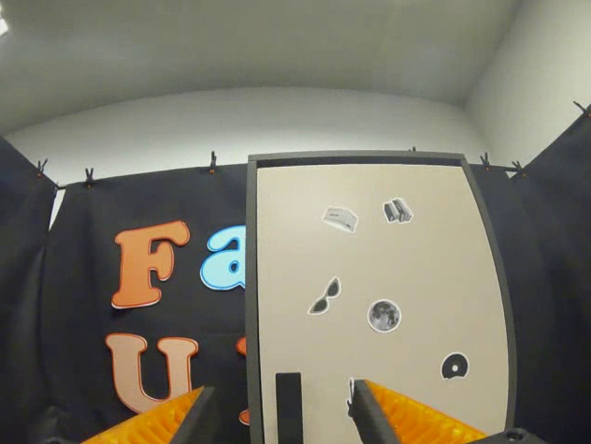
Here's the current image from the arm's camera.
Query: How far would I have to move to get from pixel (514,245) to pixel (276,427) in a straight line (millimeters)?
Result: approx. 938 millimeters
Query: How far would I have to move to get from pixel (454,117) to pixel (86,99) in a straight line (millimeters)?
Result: approx. 3135 millimeters
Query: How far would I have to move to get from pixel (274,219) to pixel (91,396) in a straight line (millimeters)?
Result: approx. 909 millimeters
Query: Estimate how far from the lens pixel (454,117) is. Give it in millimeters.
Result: approx. 2133 millimeters
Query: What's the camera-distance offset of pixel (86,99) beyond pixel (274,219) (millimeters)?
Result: approx. 1485 millimeters
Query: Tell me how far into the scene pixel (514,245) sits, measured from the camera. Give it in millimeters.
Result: approx. 800 millimeters
